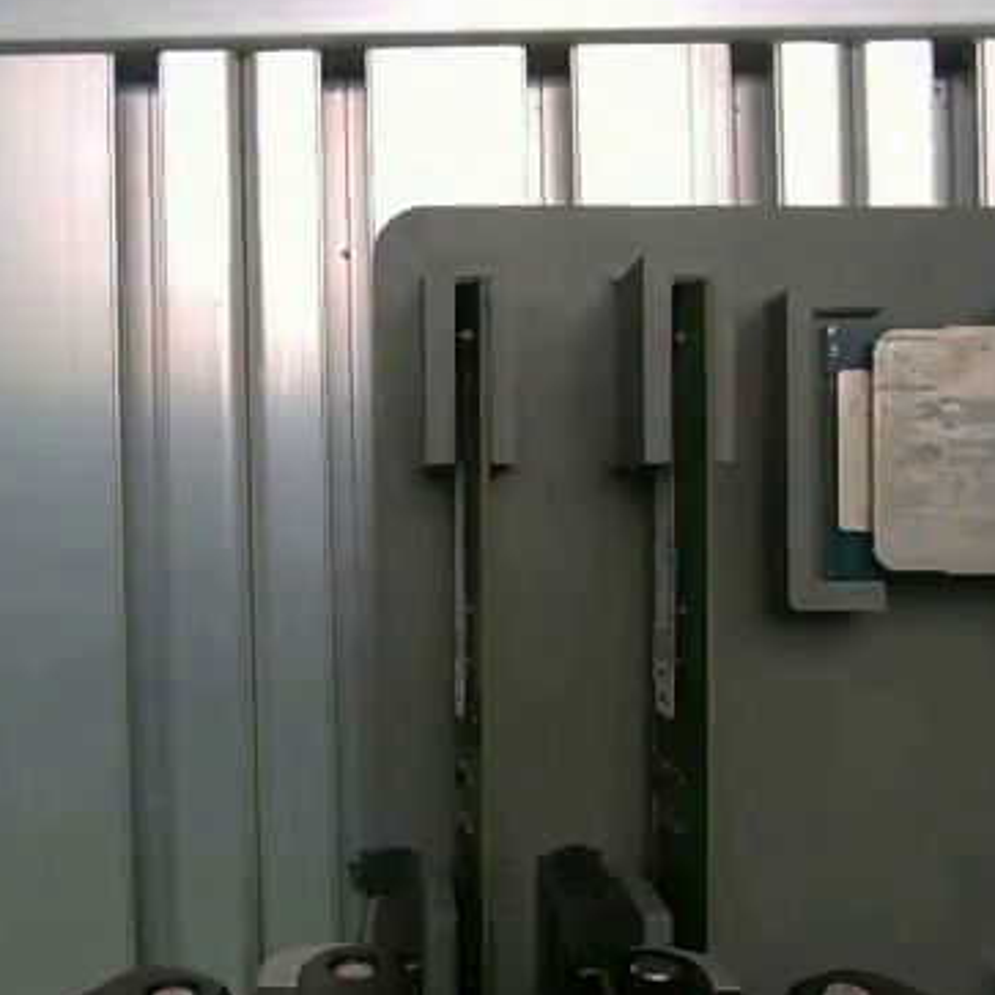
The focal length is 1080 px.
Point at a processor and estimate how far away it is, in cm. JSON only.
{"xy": [971, 448], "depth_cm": 18.7}
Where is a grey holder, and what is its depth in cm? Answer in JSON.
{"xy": [905, 779], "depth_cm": 20.1}
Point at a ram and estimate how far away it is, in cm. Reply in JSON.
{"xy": [467, 642], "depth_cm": 18.8}
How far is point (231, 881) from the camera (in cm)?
20.7
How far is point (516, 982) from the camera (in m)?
0.195
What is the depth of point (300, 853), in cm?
20.7
